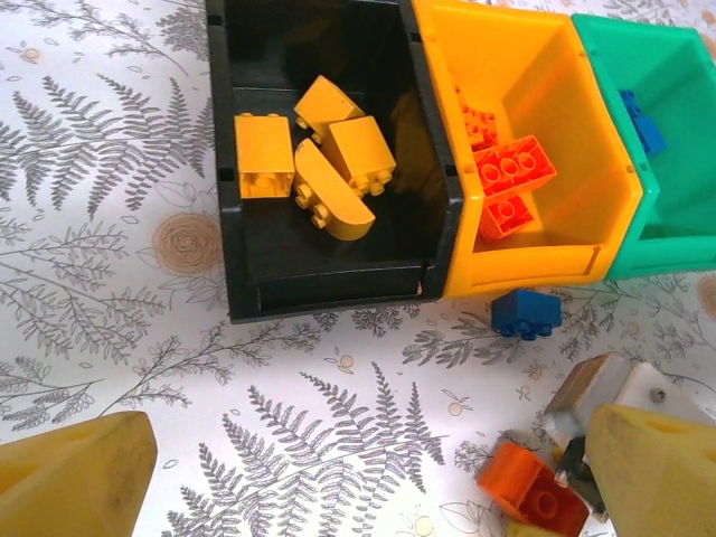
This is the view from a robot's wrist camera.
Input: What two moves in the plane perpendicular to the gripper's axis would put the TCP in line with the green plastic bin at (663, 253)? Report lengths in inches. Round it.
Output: right: 8, down: 2
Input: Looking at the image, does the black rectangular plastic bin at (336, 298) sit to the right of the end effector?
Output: Nope.
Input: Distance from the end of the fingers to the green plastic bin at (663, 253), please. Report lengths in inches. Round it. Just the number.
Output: 12
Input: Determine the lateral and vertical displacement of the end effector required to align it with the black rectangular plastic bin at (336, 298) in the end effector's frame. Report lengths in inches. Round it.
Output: left: 1, down: 2
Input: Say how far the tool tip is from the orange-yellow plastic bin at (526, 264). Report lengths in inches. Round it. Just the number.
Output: 8
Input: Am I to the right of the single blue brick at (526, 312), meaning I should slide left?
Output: Nope.
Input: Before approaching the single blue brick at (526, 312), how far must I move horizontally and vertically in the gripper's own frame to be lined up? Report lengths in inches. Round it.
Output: right: 4, down: 3
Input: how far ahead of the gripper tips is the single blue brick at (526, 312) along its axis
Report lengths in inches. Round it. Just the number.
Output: 6
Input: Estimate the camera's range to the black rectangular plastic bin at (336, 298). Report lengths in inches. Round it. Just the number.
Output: 9
